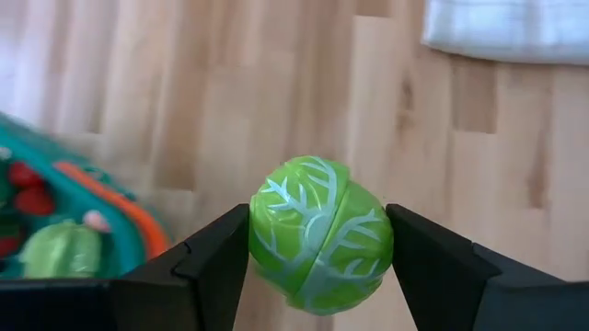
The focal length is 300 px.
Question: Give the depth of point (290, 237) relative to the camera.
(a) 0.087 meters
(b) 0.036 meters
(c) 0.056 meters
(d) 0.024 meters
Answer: a

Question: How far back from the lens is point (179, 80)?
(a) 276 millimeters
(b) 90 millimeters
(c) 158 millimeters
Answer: a

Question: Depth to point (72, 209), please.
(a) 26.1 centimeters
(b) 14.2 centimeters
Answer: a

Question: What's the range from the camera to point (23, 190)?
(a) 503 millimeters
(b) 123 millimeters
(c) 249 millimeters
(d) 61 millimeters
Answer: c

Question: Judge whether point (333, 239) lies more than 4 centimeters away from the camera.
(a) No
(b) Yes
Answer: b

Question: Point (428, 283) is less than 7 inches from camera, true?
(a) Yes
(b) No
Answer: a

